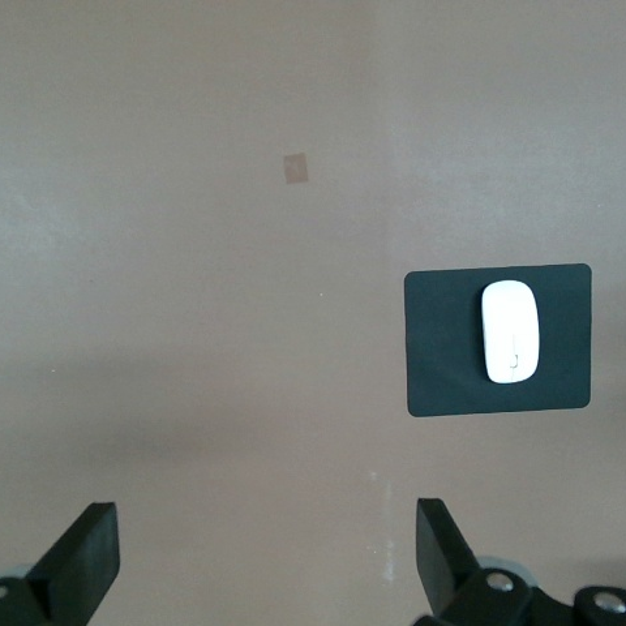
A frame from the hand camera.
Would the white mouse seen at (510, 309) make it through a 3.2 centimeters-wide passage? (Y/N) N
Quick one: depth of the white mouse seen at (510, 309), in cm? 53.6 centimeters
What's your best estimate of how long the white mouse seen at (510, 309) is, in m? 0.108 meters
